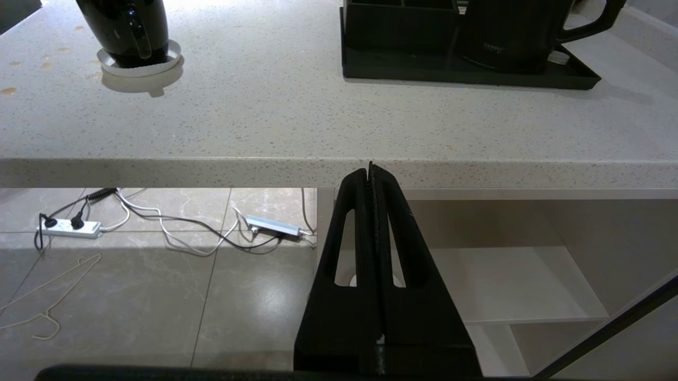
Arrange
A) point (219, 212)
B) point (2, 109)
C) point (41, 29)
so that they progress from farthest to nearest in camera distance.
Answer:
point (219, 212) → point (41, 29) → point (2, 109)

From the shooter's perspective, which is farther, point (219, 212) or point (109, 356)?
point (219, 212)

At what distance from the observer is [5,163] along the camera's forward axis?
29.0cm

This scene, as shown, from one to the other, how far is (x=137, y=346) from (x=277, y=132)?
1.038m

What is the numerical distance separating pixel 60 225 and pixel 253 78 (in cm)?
134.1

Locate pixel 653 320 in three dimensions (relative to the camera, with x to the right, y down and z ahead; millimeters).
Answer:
(527, 216, 565)

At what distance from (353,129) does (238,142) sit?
0.370 ft

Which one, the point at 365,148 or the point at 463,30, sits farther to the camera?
the point at 463,30

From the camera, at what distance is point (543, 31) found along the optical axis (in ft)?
1.376

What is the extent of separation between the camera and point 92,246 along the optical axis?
1248 millimetres

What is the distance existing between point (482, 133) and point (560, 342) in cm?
70.1

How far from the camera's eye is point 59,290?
113.5 cm

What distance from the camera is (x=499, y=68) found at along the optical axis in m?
0.439

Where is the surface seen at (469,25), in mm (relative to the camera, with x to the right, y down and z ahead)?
(178, -230, 465)

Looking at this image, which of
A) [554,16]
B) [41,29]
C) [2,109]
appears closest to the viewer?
[2,109]

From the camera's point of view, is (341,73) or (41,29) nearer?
(341,73)

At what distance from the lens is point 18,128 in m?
0.330

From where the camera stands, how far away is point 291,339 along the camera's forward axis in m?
1.068

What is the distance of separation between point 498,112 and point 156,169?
0.349 metres

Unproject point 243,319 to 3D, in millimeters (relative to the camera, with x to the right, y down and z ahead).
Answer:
(-312, 414, 1099)

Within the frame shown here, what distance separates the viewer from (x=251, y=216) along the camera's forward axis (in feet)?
4.424

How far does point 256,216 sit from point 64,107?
3.354 ft

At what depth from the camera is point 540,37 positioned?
0.422 metres
